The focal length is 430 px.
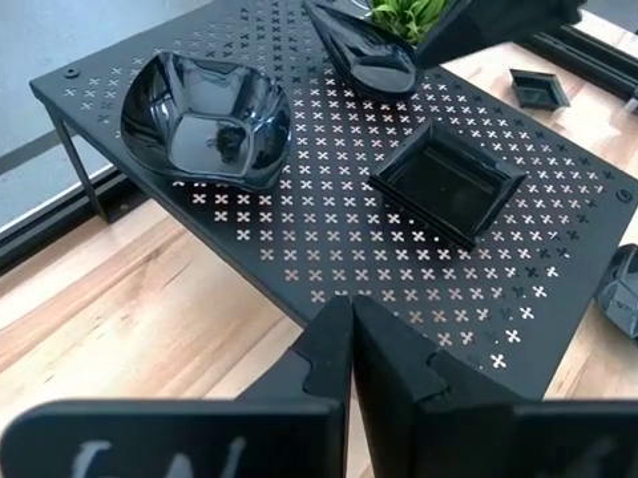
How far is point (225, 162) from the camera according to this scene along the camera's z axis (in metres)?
0.222

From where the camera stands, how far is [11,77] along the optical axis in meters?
1.632

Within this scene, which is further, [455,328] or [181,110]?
[181,110]

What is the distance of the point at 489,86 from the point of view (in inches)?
21.14

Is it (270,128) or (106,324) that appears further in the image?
(106,324)

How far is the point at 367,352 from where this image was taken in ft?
0.270

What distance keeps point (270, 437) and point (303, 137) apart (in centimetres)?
23.5

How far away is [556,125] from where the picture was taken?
0.512 m

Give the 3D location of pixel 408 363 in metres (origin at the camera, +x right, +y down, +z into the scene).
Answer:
(0.014, 0.020, 0.069)

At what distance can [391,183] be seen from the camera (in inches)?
8.85

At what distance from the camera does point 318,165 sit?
0.246 metres

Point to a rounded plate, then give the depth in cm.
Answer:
[206, 118], 24.4 cm

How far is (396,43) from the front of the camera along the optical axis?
281 mm

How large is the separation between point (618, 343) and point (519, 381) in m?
0.241

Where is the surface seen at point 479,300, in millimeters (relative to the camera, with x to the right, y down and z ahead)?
(78, 30, 209)

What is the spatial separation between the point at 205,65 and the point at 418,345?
21.9 cm

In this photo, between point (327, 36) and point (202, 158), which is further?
point (327, 36)

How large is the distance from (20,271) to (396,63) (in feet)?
1.043

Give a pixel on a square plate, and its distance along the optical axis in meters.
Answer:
[443, 179], 0.234 meters
